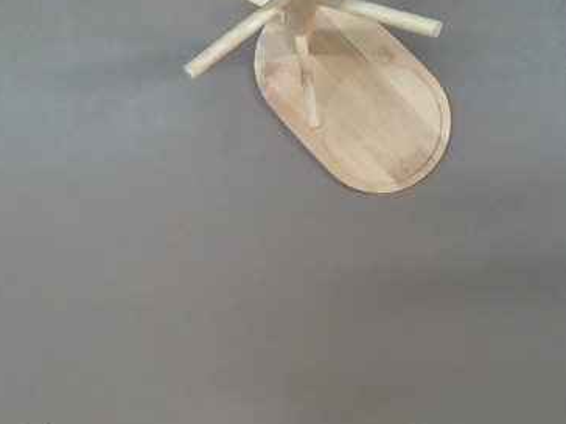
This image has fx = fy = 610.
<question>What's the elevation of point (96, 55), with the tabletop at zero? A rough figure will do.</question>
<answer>0 cm</answer>
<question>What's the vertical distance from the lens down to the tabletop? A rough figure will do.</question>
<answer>62 cm</answer>
